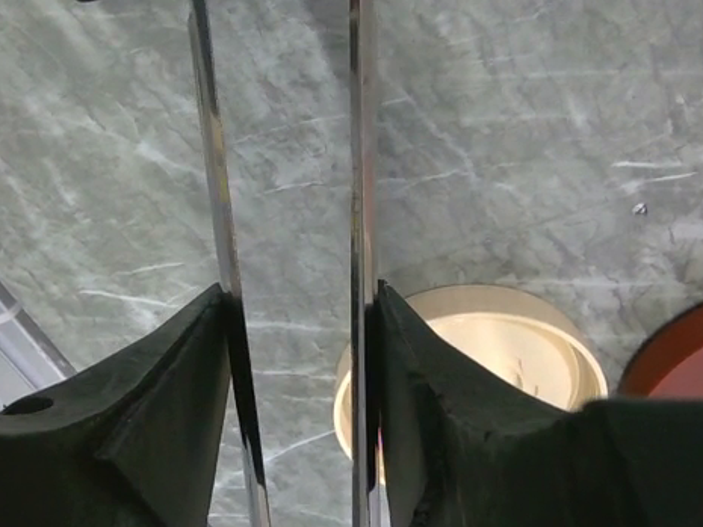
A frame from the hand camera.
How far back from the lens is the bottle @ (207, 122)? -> I can't see the bottle here.
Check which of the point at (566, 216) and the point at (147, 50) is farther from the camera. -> the point at (566, 216)
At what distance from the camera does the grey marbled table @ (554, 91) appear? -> 20.3 centimeters
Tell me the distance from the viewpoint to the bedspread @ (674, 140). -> This photo doesn't show any bedspread.
